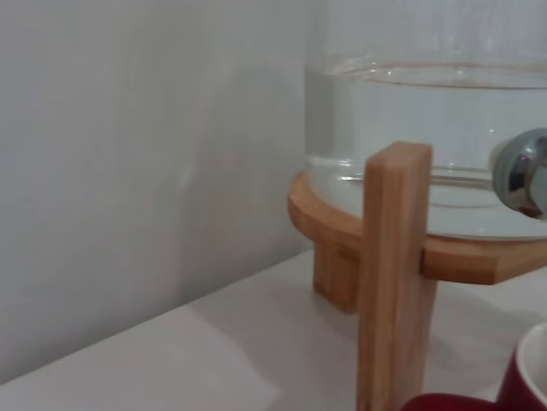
Q1. Taking 20 cm as the threshold, is point (87, 297) beyond it from the camera?
A1. yep

Q2. closer one? point (62, 76) / point (312, 236)
A2. point (312, 236)

Q3. What's the camera's distance to point (325, 151)? Round it.
A3. 26 cm

Q4. between point (304, 288) and point (19, 262) which is further from camera
A4. point (304, 288)

